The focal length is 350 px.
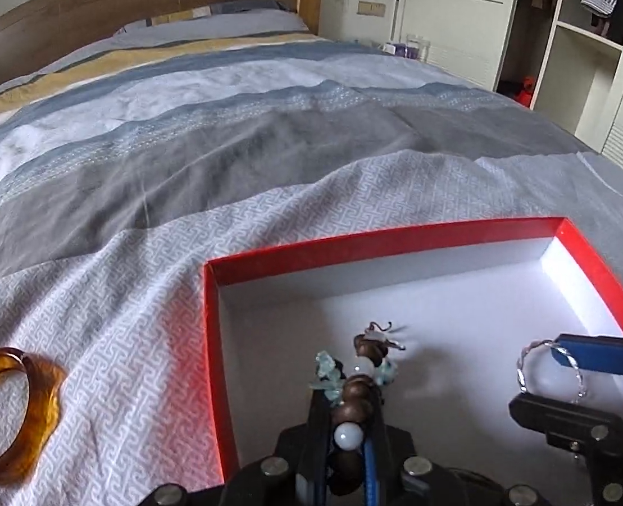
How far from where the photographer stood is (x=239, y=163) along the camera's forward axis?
259mm

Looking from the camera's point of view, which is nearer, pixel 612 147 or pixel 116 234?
pixel 116 234

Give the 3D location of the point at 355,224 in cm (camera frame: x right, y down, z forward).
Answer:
(2.6, -1.7, 20.1)

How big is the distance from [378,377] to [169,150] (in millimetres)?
273

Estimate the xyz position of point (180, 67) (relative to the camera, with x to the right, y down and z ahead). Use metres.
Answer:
(-0.314, -0.447, 0.691)

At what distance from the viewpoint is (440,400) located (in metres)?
0.12

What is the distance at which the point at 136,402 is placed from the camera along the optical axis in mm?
117

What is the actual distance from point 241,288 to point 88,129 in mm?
424

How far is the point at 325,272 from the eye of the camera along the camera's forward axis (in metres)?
0.15

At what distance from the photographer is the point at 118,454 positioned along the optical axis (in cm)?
10.0

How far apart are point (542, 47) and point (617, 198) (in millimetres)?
1421

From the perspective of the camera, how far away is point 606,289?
0.462 feet

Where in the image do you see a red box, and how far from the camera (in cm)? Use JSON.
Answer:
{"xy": [378, 248], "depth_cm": 15.2}

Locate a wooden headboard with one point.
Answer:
(126, 5)

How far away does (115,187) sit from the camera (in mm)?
246

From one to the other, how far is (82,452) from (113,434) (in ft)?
0.06

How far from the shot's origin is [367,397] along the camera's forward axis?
0.321ft

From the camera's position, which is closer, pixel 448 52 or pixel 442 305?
pixel 442 305

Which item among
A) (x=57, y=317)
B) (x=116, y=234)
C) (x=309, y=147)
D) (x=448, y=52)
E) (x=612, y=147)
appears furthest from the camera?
(x=448, y=52)

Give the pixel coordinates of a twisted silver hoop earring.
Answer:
(553, 369)
